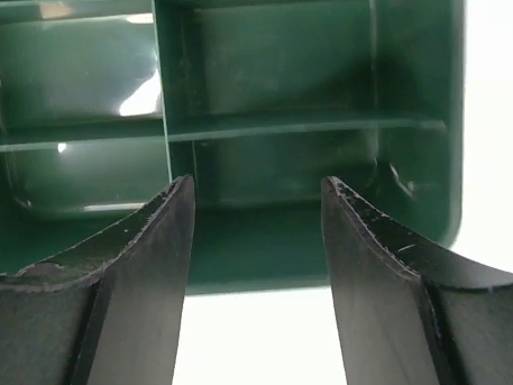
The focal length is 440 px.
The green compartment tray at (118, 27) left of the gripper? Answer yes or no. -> yes
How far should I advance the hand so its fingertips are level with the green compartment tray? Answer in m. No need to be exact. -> 0.12
